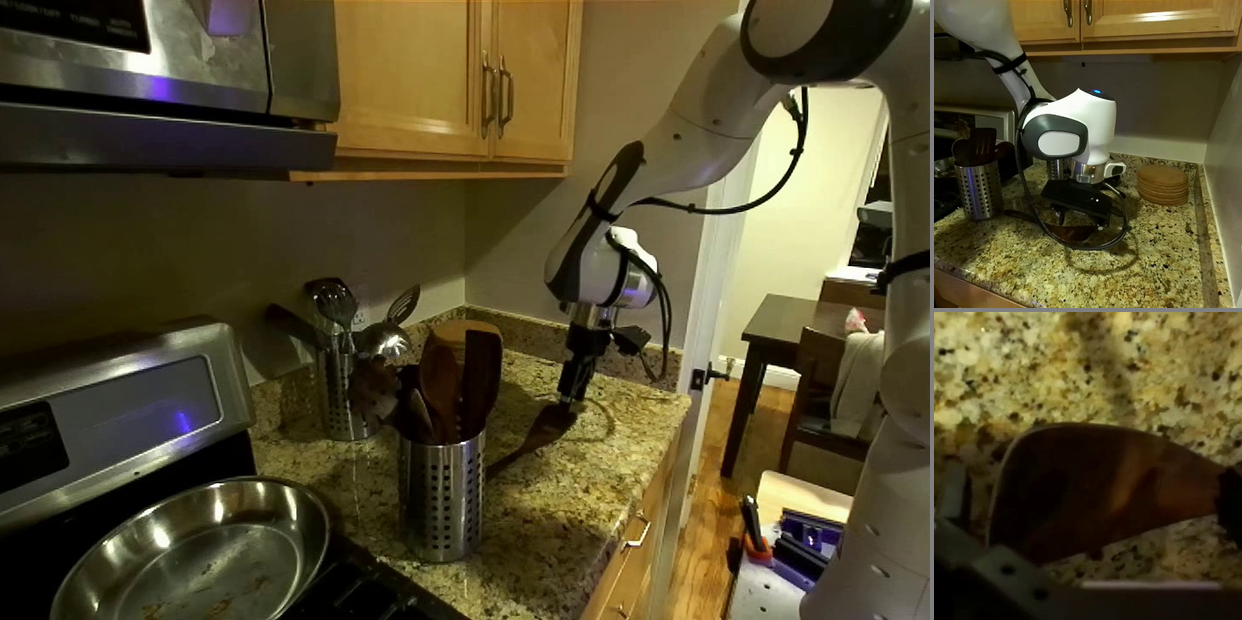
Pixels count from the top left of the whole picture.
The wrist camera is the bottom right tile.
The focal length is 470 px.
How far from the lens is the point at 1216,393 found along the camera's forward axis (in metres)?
0.229

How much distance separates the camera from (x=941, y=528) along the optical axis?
0.366 ft

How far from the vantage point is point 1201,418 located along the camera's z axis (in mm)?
233

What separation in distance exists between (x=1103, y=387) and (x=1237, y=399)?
2.68 inches

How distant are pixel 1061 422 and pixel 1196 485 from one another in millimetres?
80

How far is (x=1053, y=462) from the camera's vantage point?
0.197 metres

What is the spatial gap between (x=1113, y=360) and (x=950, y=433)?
7.7 cm

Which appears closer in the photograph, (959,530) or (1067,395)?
(959,530)

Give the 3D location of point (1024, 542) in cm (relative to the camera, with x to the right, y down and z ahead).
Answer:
(-2.8, 3.4, 20.7)

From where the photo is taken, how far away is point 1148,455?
8.75 inches

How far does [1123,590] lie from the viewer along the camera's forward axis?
0.327ft

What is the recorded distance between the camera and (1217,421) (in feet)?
0.779

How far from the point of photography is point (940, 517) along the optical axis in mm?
118

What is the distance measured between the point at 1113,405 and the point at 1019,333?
0.183 ft

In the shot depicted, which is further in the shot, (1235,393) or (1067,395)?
(1235,393)

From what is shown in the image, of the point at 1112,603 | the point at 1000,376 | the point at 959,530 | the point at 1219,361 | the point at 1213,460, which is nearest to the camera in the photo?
the point at 1112,603

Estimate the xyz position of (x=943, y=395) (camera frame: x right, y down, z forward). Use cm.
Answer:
(-6.0, -2.9, 18.7)
